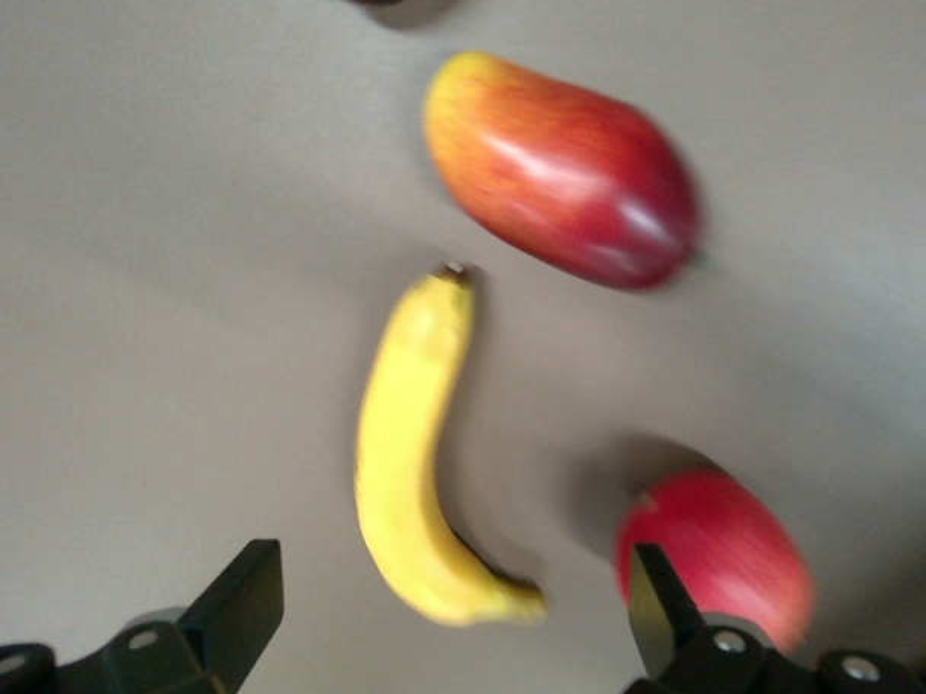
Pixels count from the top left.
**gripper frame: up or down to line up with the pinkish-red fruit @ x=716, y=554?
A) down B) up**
A

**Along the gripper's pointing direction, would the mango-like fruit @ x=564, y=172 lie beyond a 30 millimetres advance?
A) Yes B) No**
A

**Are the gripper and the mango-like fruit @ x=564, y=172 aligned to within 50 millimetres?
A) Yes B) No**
B

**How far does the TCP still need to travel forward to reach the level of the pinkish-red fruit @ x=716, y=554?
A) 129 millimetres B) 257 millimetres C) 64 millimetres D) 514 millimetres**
C

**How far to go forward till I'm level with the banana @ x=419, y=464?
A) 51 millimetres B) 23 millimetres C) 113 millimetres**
C

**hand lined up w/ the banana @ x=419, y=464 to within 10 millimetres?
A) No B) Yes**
A

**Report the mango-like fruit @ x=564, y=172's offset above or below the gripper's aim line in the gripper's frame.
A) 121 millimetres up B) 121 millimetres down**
A

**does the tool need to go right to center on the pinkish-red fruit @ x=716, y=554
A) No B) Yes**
B

